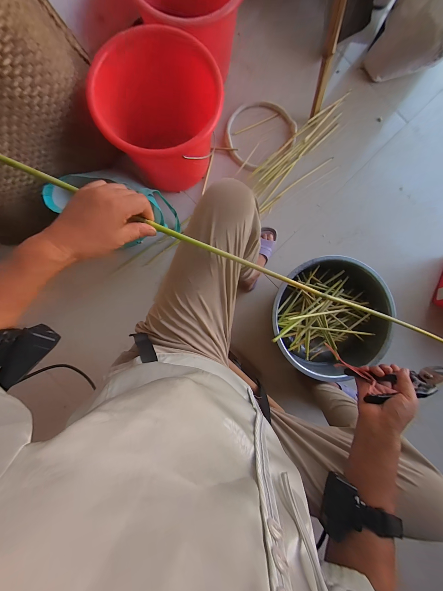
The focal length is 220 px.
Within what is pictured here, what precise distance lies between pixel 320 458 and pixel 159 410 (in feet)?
1.19

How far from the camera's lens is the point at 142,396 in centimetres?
21.7

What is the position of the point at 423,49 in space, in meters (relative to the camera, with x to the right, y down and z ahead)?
(0.688, -0.838, 0.758)

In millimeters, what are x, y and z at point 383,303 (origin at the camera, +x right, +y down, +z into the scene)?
(529, 26, 727)

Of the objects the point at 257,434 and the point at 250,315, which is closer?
the point at 257,434

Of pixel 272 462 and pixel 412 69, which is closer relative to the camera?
pixel 272 462

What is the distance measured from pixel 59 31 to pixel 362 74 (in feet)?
3.57

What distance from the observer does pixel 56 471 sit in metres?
0.14

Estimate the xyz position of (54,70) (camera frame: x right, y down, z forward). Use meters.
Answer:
(-0.401, -0.540, 0.533)

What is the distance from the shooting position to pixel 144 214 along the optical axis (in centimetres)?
30.1

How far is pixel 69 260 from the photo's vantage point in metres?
0.25

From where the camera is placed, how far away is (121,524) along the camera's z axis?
12.0cm

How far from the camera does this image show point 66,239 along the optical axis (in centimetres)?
24.5

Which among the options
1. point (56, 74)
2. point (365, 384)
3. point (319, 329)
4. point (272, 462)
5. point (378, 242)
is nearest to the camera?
point (272, 462)

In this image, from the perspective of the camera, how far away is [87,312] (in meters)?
0.79

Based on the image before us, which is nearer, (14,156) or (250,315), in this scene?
(14,156)

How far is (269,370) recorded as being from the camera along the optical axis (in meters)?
0.92

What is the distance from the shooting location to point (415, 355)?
2.361ft

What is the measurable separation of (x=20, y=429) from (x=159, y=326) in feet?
0.82

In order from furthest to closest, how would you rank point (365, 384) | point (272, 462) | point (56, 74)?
point (56, 74)
point (365, 384)
point (272, 462)

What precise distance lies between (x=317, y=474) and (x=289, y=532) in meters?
0.26

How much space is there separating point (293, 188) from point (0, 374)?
3.078ft

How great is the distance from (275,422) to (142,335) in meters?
0.31
